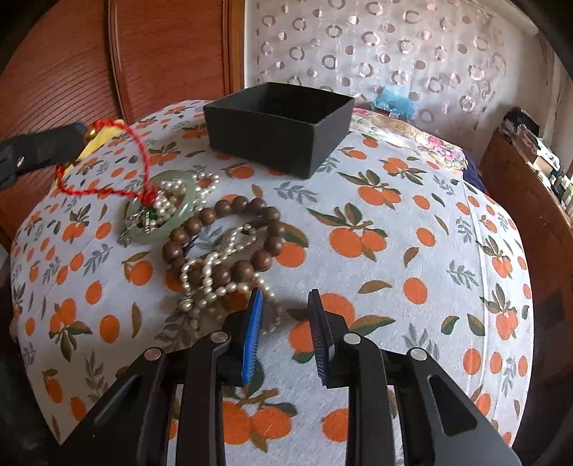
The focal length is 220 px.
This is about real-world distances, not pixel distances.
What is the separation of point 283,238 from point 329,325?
0.08 metres

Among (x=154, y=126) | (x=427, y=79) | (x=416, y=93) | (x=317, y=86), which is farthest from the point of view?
(x=317, y=86)

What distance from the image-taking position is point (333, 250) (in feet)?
0.50

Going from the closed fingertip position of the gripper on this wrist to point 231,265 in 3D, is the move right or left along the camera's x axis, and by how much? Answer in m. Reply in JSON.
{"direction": "left", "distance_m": 0.034}

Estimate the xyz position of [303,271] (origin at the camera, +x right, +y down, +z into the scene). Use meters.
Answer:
(0.012, 0.020, 0.142)

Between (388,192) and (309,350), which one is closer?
(309,350)

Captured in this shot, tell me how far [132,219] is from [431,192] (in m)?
0.30

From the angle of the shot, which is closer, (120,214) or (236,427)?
(236,427)

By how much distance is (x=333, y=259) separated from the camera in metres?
0.15

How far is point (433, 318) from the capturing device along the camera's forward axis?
121 millimetres

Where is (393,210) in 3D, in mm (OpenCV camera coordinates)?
(98, -28, 181)

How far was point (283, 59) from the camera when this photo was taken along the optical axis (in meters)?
1.57

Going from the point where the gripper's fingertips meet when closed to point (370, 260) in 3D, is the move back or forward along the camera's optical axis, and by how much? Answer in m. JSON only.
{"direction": "forward", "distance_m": 0.019}

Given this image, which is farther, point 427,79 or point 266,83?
point 427,79

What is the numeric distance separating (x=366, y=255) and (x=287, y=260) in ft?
0.19

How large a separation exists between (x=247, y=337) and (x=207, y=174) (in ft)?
0.55

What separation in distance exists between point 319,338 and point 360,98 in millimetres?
2129

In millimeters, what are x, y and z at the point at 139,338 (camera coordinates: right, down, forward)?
(-93, 61, 108)

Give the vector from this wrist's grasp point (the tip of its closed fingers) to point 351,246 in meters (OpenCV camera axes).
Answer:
(0.047, -0.033, 0.026)

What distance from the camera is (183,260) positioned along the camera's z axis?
13.1cm

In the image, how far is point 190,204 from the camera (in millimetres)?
158

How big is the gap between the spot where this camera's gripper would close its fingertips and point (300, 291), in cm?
1.1

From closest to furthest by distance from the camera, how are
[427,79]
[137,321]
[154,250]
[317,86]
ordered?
[137,321] → [154,250] → [427,79] → [317,86]

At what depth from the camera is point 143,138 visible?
27.2cm

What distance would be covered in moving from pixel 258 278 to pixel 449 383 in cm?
11.5

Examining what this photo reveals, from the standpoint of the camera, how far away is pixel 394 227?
0.555 ft

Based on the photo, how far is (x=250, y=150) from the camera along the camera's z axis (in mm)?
205
